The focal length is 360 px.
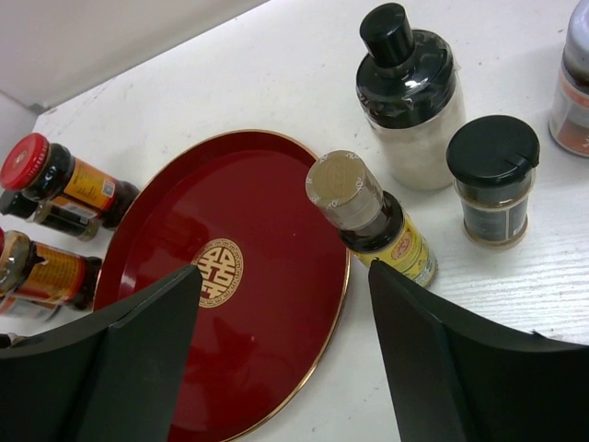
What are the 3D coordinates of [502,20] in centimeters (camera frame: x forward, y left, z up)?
(32.0, -18.5, 18.2)

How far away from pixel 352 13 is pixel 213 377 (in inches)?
16.33

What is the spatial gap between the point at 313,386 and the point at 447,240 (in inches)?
5.97

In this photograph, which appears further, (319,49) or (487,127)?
(319,49)

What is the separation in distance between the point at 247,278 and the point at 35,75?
2.254ft

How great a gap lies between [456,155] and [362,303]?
0.14 m

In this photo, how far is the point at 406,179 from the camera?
286mm

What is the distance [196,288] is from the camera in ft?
0.47

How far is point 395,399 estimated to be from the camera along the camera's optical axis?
0.374ft

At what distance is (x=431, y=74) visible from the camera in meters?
0.20

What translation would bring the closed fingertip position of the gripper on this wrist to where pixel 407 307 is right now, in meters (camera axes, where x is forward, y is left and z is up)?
(-0.050, -0.035, -0.003)

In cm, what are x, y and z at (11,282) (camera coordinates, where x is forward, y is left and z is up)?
(34.1, 27.2, -5.5)

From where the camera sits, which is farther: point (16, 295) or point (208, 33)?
point (208, 33)

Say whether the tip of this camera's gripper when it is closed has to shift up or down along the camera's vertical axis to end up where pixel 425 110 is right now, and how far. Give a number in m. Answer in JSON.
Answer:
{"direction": "up", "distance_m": 0.086}

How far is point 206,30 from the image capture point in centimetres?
56.4

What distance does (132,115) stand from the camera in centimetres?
56.3

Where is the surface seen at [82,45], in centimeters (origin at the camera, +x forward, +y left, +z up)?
(63.5, 37.9, 31.7)

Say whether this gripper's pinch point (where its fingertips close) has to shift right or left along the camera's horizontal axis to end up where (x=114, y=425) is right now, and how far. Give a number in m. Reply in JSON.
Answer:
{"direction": "left", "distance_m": 0.036}

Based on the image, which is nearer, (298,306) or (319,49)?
(298,306)

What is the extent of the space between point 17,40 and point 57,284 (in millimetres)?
516

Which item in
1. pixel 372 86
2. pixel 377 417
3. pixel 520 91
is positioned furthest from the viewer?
pixel 520 91

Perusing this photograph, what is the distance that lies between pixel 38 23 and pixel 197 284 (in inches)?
27.29

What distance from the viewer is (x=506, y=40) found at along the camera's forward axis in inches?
12.26

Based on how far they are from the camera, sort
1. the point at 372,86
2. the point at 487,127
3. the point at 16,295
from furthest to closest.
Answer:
the point at 16,295 > the point at 372,86 > the point at 487,127

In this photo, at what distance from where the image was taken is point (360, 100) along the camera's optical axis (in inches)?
9.02

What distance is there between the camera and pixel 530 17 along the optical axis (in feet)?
1.01

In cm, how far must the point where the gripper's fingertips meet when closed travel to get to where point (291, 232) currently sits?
18.9
